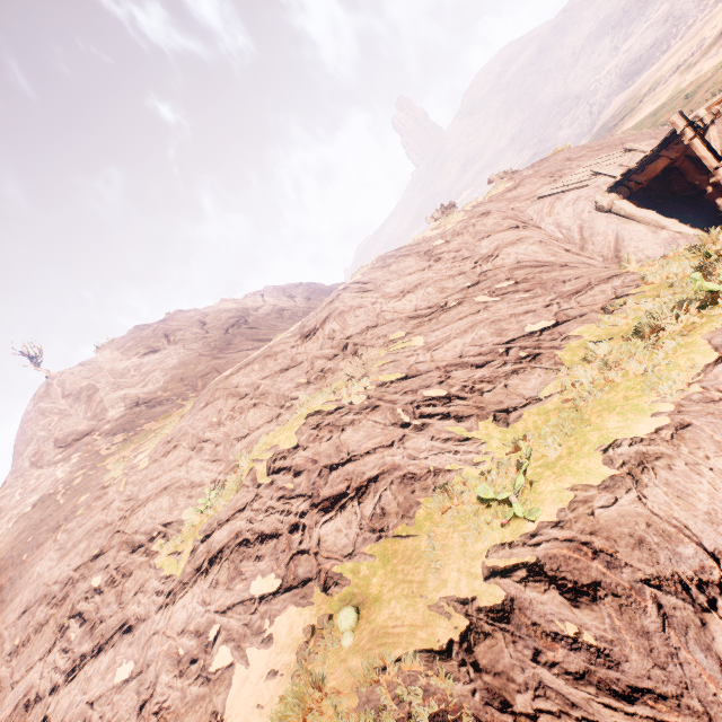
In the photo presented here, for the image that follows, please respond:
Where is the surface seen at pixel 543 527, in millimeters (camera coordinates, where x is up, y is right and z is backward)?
(-1634, 1789, -3545)

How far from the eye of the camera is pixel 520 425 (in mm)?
5508

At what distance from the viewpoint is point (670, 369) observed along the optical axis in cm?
427

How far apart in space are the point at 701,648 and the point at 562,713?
3.72 feet

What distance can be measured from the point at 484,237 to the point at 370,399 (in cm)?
725

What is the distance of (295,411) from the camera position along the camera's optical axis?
9.70 metres

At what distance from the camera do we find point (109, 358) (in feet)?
96.9

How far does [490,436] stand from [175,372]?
25.9m

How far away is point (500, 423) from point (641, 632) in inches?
124

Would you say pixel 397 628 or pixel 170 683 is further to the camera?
pixel 170 683

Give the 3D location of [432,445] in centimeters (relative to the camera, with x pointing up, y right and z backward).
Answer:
(-138, 118, -594)

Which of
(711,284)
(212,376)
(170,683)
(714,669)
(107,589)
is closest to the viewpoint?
(714,669)

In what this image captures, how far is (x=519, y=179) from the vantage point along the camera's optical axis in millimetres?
15195

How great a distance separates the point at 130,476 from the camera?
38.1 feet

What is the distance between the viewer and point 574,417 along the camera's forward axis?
181 inches

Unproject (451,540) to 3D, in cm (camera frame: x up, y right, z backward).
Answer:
(-209, 105, -419)

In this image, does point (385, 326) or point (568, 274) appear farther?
point (385, 326)

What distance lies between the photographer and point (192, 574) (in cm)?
641

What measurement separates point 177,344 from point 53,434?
10.3 meters

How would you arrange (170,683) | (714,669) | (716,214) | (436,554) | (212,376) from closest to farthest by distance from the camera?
(714,669) < (436,554) < (170,683) < (716,214) < (212,376)

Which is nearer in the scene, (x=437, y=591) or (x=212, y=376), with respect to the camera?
(x=437, y=591)

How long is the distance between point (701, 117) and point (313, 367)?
1148cm

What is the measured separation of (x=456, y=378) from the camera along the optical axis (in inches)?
278
